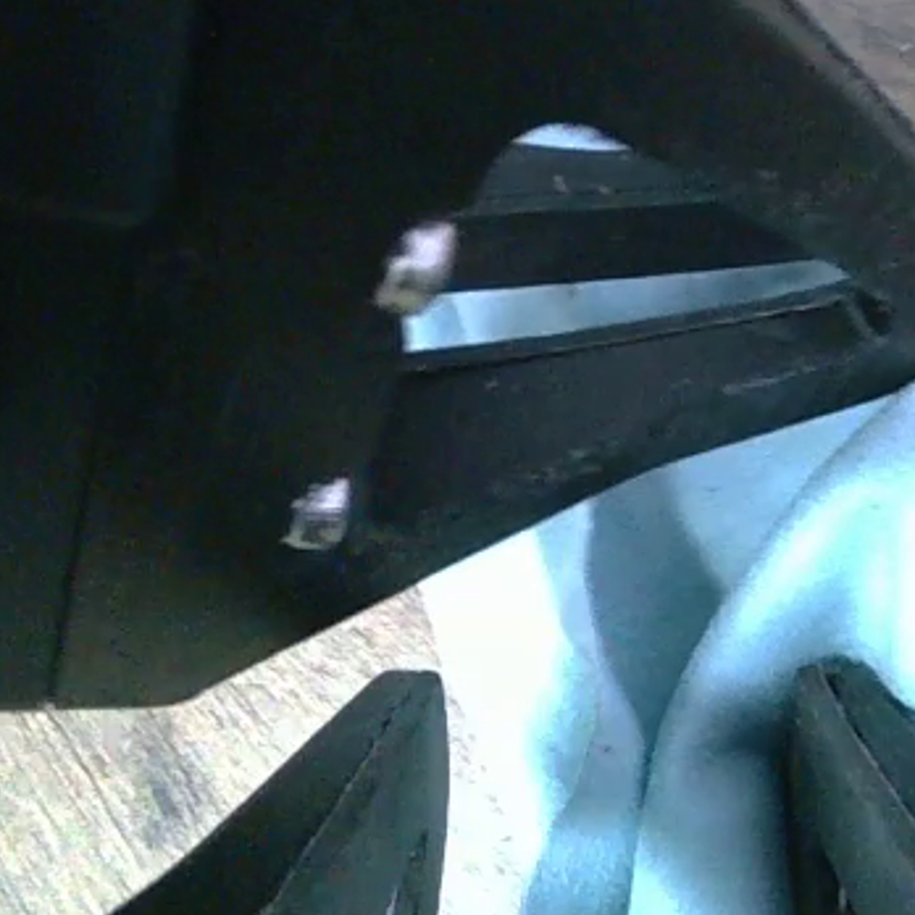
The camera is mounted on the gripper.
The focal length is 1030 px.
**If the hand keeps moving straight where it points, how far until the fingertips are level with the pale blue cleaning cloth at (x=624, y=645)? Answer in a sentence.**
The forward offset of the pale blue cleaning cloth at (x=624, y=645) from the gripper's fingertips along the tool axis is 1.7 cm.

